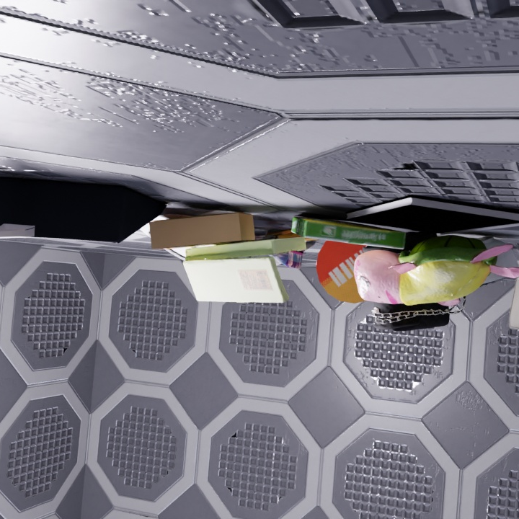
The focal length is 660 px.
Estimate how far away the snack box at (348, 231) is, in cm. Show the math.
Edge pixels: (291, 225), (405, 240)
True span ≈ 16.0 cm
Span in the image = √((405 − 291)² + (240 − 225)²) = 115 px
Depth = focal length × true span ÷ span in the image = 660 × 16.0 ÷ 115 = 91.8 cm
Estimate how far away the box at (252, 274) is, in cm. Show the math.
Edge pixels: (184, 258), (304, 250)
True span ≈ 17.1 cm
Span in the image = √((304 − 184)² + (258 − 250)²) = 120 px
Depth = focal length × true span ÷ span in the image = 660 × 17.1 ÷ 120 = 94.1 cm
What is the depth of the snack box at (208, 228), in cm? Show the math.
Edge pixels: (150, 235), (254, 225)
True span ≈ 15.0 cm
Span in the image = √((254 − 150)² + (235 − 225)²) = 104 px
Depth = focal length × true span ÷ span in the image = 660 × 15.0 ÷ 104 = 95.2 cm
